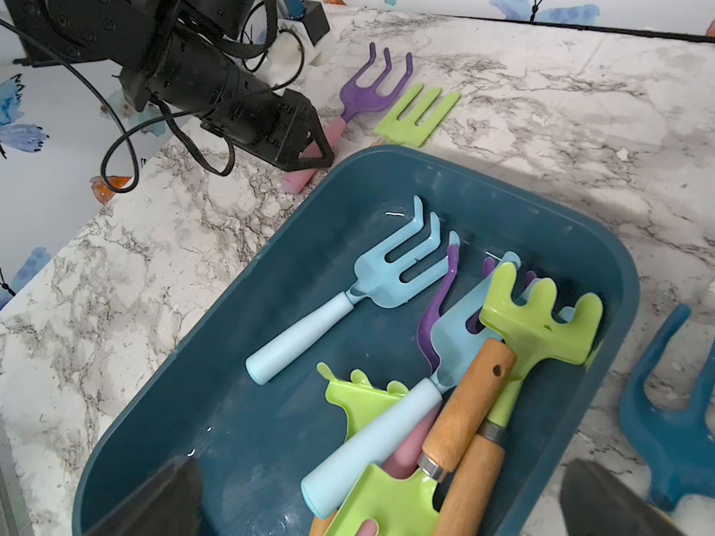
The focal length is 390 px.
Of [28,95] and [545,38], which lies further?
[28,95]

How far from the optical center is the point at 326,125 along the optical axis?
49.5 cm

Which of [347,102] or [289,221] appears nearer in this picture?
[289,221]

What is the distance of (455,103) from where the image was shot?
16.97 inches

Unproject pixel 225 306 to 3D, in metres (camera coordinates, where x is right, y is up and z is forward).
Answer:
(-0.104, -0.029, 0.314)

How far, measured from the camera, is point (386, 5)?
22.92 inches

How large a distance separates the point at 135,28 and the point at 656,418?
0.388 meters

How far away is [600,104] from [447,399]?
0.985 ft

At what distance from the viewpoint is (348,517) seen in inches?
8.74

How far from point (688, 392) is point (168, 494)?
0.947 ft

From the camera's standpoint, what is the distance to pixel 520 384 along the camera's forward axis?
0.248 meters

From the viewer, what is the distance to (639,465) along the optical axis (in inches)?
8.95

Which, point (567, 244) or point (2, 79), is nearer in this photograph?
point (567, 244)

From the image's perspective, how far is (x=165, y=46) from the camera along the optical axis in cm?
26.7

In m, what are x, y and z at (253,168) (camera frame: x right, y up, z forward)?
(-0.132, 0.119, 0.506)

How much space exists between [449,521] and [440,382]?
73 mm

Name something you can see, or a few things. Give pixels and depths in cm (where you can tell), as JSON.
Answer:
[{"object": "pink handle", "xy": [336, 133]}, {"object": "dark blue fork", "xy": [703, 432], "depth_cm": 21.6}, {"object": "dark teal storage box", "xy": [233, 432], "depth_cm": 33.0}]

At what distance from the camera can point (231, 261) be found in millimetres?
438
